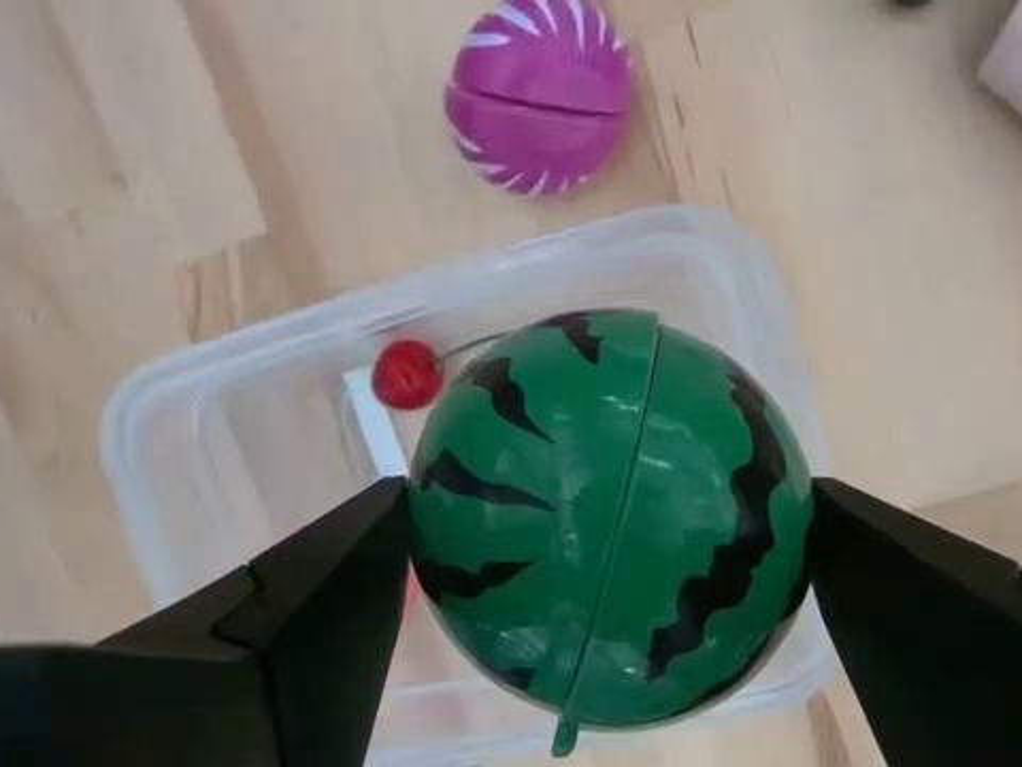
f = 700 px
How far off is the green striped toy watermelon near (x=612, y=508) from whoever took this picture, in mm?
Around 86 mm.
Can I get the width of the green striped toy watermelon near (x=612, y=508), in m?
Best guess: 0.054 m.
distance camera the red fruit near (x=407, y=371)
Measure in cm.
23.1 cm.
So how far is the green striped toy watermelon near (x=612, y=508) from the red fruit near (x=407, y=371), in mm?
That's roughly 157 mm.
